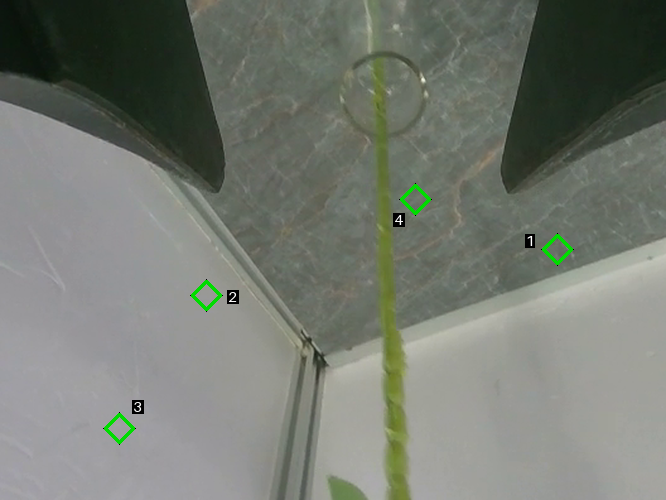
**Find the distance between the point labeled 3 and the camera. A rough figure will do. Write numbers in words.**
fourteen inches

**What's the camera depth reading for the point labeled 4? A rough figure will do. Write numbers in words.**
eighteen inches

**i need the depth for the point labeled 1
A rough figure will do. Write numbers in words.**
nineteen inches

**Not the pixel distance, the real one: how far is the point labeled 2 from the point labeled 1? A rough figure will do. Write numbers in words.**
fourteen inches

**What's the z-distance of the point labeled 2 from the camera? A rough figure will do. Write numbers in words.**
twenty inches

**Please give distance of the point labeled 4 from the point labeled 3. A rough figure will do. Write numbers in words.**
twelve inches

